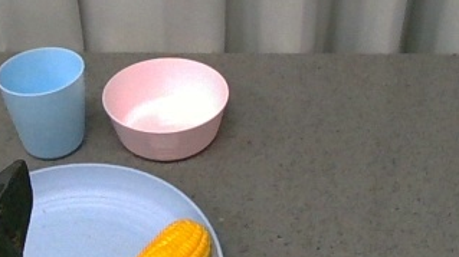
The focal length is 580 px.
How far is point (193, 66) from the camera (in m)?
0.60
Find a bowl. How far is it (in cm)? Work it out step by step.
Position in the image: (166, 104)
Endpoints: (105, 109), (223, 109)
Size in the image = 223 - 105 = 118 px
Physical size: about 11.5 cm
Distance = focal length * physical size / size in the image = 580 * 11.5 / 118 = 56.5 cm
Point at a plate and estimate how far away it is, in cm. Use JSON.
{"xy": [98, 213], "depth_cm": 47.1}
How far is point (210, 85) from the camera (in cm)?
58.7
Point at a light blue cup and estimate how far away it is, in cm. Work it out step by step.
Position in the image: (53, 137)
Endpoints: (40, 49), (40, 157)
Size in the image = 157 - 49 = 108 px
Physical size: about 10.3 cm
Distance = focal length * physical size / size in the image = 580 * 10.3 / 108 = 55.3 cm
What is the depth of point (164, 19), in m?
0.69
